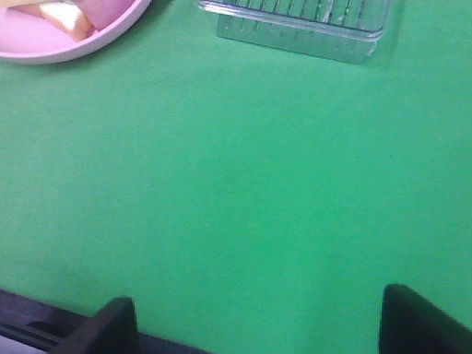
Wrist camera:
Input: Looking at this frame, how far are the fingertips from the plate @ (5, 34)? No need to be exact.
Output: Roughly 35 centimeters.
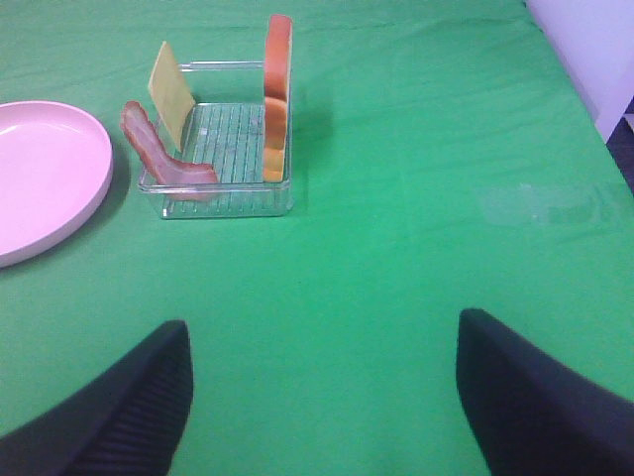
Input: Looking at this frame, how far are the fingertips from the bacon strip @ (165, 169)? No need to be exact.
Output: Roughly 39 centimeters.
